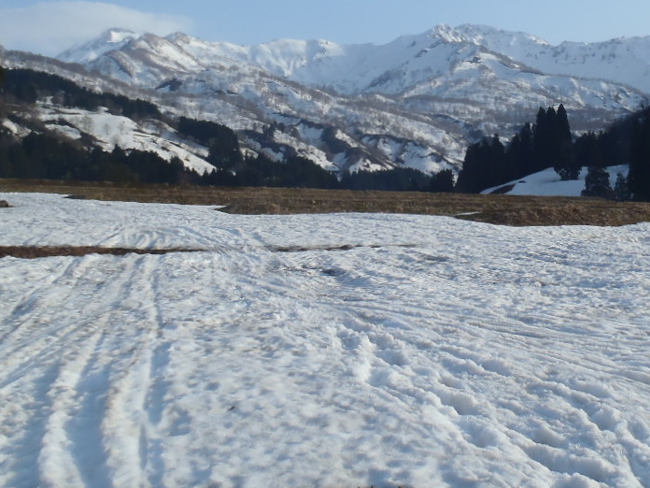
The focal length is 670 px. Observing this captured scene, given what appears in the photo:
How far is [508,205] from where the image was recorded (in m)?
43.1

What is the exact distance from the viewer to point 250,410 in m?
6.49

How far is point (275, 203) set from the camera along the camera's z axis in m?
39.5

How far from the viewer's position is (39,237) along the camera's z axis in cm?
2224

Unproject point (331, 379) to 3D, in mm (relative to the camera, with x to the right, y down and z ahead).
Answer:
(93, 1409, 7335)

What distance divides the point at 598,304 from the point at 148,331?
23.1 ft

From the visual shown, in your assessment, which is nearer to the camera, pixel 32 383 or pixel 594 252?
pixel 32 383

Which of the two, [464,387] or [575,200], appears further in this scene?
[575,200]

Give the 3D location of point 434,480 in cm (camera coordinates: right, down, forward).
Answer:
(81, 169, 497)

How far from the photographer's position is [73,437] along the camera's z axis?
6.12 meters

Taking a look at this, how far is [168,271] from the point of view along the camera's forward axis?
15.3 m

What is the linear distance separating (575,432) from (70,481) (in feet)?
12.9

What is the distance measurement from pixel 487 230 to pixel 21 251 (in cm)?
1452

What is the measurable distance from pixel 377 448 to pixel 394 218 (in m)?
23.9

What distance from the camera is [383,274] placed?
14.4 metres

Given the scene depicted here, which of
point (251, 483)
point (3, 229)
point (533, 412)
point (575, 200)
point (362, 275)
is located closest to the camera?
point (251, 483)

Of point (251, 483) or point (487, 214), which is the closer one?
point (251, 483)

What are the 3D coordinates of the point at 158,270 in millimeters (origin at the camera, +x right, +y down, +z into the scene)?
(-3581, 533, 15453)

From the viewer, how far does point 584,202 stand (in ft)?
150

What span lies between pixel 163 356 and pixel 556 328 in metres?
5.21

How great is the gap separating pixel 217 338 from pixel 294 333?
1.01 m

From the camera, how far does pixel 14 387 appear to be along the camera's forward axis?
7.52 meters

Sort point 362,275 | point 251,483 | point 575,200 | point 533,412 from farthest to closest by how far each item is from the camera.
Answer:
point 575,200 > point 362,275 > point 533,412 > point 251,483
